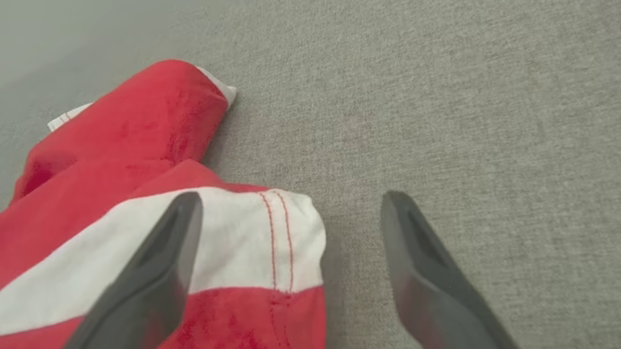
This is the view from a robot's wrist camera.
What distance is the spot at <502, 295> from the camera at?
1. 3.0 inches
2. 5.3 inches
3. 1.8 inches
2

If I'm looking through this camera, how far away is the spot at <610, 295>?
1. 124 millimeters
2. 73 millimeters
1

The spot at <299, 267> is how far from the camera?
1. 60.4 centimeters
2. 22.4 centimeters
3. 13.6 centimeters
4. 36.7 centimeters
3

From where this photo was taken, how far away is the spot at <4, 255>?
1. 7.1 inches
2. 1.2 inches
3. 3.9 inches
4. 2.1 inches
1

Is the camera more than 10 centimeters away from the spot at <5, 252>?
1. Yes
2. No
1

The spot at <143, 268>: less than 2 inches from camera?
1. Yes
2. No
2

